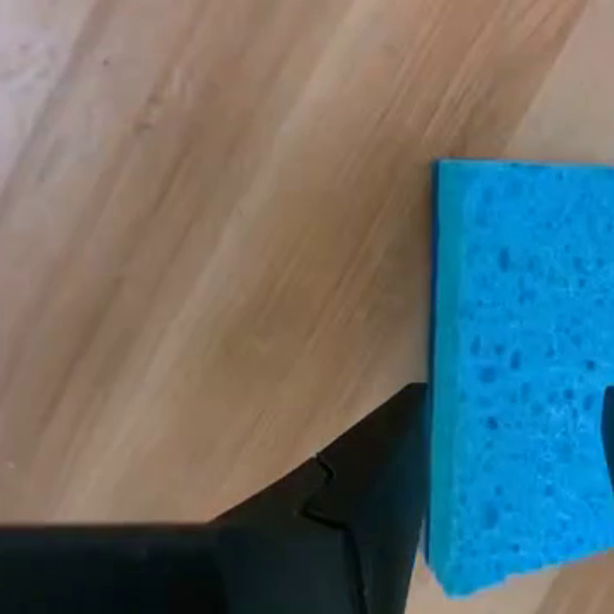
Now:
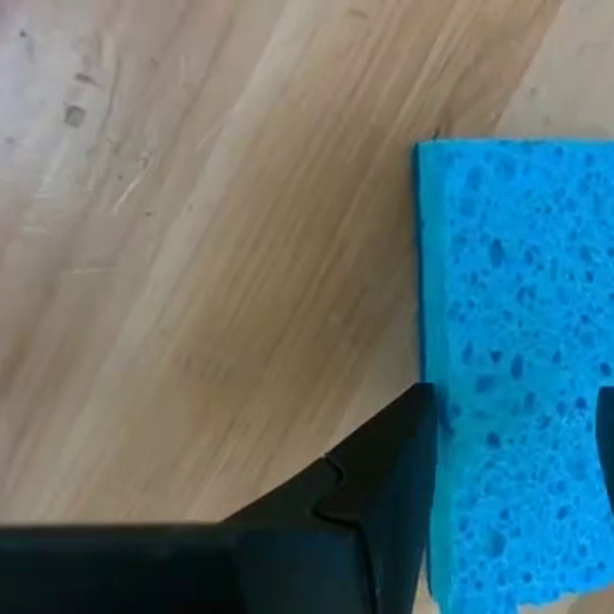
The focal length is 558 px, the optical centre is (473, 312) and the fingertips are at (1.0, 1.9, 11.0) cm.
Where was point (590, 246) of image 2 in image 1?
[583, 257]
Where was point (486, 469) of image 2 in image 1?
[485, 449]
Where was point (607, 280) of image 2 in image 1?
[596, 287]
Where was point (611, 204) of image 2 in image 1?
[601, 222]
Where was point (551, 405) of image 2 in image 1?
[543, 395]
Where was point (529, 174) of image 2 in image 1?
[534, 193]
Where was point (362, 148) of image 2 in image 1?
[390, 163]
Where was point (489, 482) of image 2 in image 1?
[487, 461]
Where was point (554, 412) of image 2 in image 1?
[546, 401]
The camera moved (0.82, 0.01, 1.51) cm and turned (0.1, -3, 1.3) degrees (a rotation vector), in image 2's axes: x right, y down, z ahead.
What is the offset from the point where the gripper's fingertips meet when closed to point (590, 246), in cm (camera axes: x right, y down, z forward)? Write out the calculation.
Match in image 1: (583, 257)
Lens distortion: small
With the camera's turn undone = (583, 257) rotated by (-0.1, 3, -1.3) degrees = (612, 254)
Parallax in x = 612 - 590 = 22 px
Pixels from centre = 612 - 473 = 139 px
Depth = (focal length * move right - pixels from centre * move ahead) / parallax = (558 * 0.82 - 139 * 1.51) / 22 = (457.56 - 209.89) / 22 = 247.67 / 22 = 11.3 cm
Right of the camera = (x - centre x) * depth / focal length = (590 - 473) * 11.3 / 558 = 2.4 cm
Down from the camera = (y - centre y) * depth / focal length = (246 - 312) * 11.3 / 558 = -1.3 cm
Offset = (right, down, depth) - fingertips = (2.4, -1.3, 11.3) - (1.0, 1.9, 11.0) = (1.4, -3.2, 0.3) cm
Is that point where the fingertips would close? no
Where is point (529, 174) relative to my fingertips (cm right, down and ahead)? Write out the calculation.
Match in image 1: (534, 193)
Lens distortion: small
With the camera's turn undone = (534, 193) rotated by (-0.1, 3, -1.3) degrees = (561, 191)
Parallax in x = 561 - 529 = 32 px
Pixels from centre = 561 - 473 = 88 px
Depth = (focal length * move right - pixels from centre * move ahead) / parallax = (558 * 0.82 - 88 * 1.51) / 32 = (457.56 - 132.88) / 32 = 324.68 / 32 = 10.1 cm
Right of the camera = (x - centre x) * depth / focal length = (529 - 473) * 10.1 / 558 = 1.0 cm
Down from the camera = (y - centre y) * depth / focal length = (174 - 312) * 10.1 / 558 = -2.5 cm
Offset = (right, down, depth) - fingertips = (1.0, -2.5, 10.1) - (1.0, 1.9, 11.0) = (0.0, -4.4, -0.9) cm
Is that point where the fingertips would close? no
